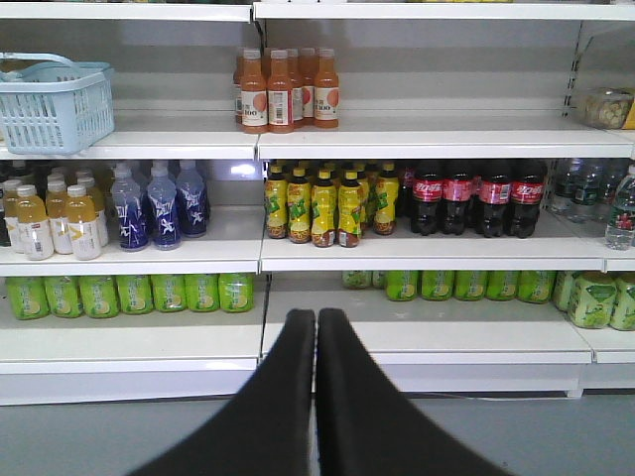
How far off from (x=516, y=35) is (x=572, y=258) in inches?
25.20

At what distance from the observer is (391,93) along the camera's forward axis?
1456mm

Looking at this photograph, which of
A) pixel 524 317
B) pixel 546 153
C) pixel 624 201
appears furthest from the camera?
pixel 524 317

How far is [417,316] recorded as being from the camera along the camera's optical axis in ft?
4.832

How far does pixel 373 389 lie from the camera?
0.082m

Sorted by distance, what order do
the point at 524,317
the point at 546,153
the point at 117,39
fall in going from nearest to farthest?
the point at 546,153 → the point at 117,39 → the point at 524,317

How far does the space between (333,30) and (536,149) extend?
637 mm

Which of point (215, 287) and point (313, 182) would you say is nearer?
point (313, 182)

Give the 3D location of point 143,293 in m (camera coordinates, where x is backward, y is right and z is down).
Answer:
(-1.461, -0.505, 0.208)

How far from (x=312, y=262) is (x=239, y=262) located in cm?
18.6

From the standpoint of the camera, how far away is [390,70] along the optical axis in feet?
4.690

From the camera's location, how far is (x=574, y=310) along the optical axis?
4.677ft

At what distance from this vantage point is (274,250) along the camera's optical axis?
1.317 meters

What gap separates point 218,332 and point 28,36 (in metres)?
0.974

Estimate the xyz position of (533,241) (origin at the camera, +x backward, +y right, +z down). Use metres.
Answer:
(-1.371, 0.609, 0.051)

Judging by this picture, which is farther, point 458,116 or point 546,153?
point 458,116

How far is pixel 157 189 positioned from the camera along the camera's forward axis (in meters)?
1.251

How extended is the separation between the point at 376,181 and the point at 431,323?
45.3 cm

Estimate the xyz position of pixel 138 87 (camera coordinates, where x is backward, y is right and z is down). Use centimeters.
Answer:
(-142.5, -50.6, -39.0)

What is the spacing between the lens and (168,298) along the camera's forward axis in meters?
1.479

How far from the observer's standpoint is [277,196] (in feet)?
4.353

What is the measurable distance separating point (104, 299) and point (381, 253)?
81.4 centimetres

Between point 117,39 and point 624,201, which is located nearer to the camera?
point 624,201
